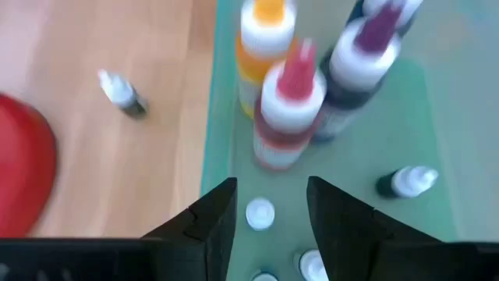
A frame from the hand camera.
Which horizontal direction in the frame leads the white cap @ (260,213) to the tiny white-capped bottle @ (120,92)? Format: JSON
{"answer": "left"}
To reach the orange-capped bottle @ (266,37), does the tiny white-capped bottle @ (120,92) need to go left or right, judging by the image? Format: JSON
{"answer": "right"}
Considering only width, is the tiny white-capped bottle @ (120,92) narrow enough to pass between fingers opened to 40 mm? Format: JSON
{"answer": true}
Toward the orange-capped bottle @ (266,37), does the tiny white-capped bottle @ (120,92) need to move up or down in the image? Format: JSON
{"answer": "up"}
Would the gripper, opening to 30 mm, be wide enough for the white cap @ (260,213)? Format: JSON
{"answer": true}
